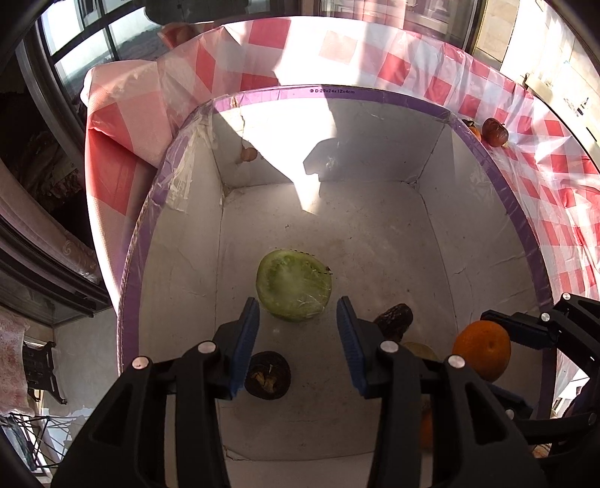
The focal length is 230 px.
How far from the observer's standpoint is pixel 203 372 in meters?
0.065

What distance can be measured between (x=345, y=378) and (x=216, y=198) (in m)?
0.214

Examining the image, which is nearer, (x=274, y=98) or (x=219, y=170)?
(x=274, y=98)

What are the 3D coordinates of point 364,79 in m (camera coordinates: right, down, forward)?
(0.115, -0.294, 0.317)

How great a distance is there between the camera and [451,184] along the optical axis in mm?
196

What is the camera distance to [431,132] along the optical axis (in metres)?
0.191

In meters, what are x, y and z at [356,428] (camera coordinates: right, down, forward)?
(0.051, 0.159, 0.153)

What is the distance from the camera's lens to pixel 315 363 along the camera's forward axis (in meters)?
0.182

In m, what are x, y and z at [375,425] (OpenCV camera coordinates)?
(0.069, 0.159, 0.153)

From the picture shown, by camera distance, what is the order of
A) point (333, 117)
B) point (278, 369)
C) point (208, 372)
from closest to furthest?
point (208, 372) < point (278, 369) < point (333, 117)

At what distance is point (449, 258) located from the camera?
0.698 ft

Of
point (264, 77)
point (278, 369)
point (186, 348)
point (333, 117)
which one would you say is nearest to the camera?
point (186, 348)

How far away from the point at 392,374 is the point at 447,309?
18.5 centimetres

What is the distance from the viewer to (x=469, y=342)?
0.094 m

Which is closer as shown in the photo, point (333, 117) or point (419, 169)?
point (333, 117)

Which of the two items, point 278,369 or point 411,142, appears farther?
point 411,142

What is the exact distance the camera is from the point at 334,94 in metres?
0.174

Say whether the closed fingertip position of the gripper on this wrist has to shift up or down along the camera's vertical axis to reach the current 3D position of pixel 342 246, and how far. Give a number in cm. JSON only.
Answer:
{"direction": "up", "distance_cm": 3.6}

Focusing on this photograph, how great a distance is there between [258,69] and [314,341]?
1.192ft

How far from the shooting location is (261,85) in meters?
0.278

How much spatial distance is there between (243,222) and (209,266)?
0.063 m

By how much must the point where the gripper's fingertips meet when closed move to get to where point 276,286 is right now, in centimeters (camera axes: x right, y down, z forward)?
(-1.7, -0.4, 4.6)

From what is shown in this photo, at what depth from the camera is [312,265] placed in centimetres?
19.0

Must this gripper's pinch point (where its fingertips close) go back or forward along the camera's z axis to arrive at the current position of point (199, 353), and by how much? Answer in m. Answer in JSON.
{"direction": "back", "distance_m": 0.057}

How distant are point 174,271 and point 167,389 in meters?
0.093

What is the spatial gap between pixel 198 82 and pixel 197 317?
237 millimetres

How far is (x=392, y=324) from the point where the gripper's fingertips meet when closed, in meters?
0.074
